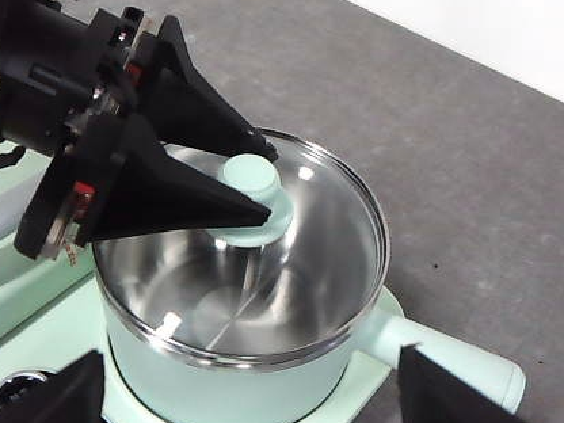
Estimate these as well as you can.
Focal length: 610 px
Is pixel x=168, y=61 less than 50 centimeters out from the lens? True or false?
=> true
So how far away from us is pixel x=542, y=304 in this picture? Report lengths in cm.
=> 49.7 centimeters
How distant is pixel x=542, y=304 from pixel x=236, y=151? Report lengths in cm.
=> 30.5 centimeters
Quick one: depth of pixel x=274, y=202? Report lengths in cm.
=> 30.1 centimeters
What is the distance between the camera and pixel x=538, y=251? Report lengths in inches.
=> 21.1 inches
